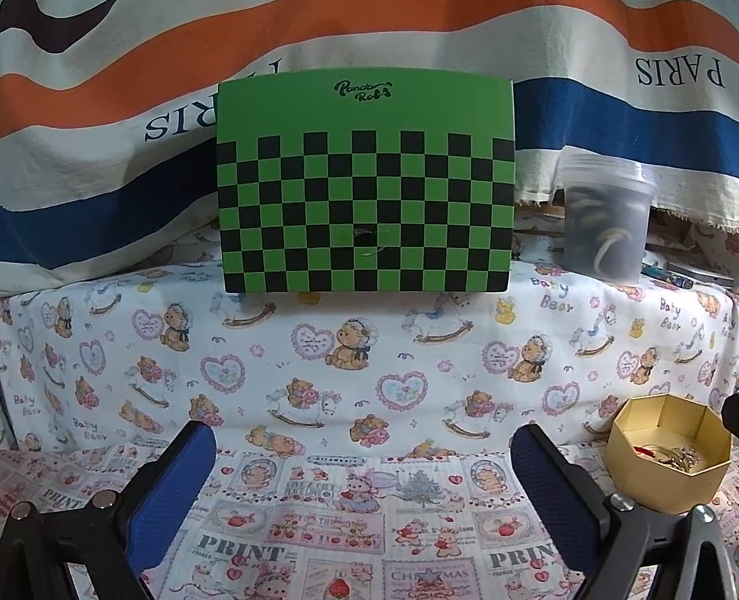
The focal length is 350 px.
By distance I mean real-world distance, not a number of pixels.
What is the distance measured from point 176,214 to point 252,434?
0.206 metres

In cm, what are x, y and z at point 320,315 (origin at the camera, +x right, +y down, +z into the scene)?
(-3.2, 1.0, 22.6)

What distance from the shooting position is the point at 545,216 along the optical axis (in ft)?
1.049

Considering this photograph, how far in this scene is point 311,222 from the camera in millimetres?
189

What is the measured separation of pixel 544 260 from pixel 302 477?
29.3 centimetres

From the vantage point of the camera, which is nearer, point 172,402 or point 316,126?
point 316,126

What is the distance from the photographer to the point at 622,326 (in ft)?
0.751

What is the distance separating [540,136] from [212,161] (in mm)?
274

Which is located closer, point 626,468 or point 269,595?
point 269,595

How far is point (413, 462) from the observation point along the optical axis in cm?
24.7

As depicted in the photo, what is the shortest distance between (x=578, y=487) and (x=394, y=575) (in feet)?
0.456

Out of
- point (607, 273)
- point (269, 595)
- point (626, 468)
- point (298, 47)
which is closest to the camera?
point (269, 595)

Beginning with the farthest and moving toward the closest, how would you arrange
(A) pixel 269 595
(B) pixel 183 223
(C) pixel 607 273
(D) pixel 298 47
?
(B) pixel 183 223 > (C) pixel 607 273 > (D) pixel 298 47 > (A) pixel 269 595

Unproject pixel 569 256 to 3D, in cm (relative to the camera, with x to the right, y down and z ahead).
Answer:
(17.5, -4.1, 27.0)

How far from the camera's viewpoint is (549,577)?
132 millimetres

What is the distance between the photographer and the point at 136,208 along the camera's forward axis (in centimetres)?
23.9

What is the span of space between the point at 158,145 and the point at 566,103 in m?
0.319

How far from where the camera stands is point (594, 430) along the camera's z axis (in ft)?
0.832

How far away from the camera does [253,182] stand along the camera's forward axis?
0.597 ft

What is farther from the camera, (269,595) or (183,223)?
(183,223)

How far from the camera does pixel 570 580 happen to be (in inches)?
4.95

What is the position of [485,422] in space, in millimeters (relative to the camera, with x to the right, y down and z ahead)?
(91, 94, 250)

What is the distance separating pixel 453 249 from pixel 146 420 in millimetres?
284
